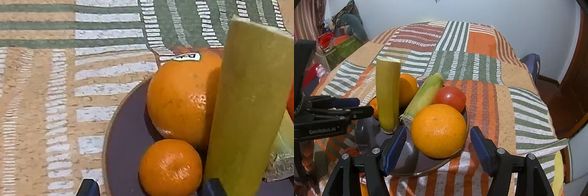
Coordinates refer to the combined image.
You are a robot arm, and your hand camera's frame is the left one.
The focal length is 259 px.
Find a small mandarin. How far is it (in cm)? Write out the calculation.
Location: (170, 170)
Edge pixels: (139, 167), (201, 175)
Size in pixels = √((201 - 139)² + (175 - 167)²) = 63 px
Actual size ≈ 3.6 cm
Depth = focal length × actual size / size in pixels = 259 × 3.6 / 63 = 14.8 cm
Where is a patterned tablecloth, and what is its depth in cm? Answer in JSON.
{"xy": [5, 101], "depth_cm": 19.3}
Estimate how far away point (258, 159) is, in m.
0.121
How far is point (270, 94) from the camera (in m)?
0.104
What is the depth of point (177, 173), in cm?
14.1
